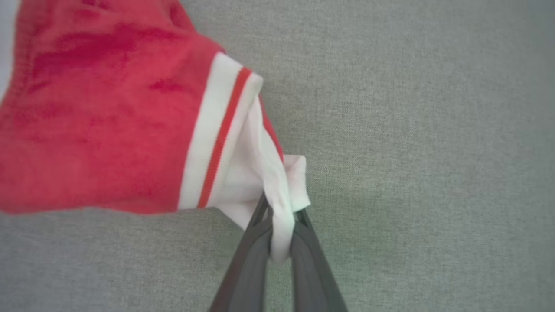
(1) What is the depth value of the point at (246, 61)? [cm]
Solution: 15.7 centimeters
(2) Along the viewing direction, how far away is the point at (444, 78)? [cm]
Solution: 17.2 centimeters
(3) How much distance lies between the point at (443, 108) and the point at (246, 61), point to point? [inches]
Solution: 6.1 inches
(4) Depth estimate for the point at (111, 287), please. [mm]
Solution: 126 millimeters
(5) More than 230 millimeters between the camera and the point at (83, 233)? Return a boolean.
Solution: false
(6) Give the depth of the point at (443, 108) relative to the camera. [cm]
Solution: 16.5 centimeters
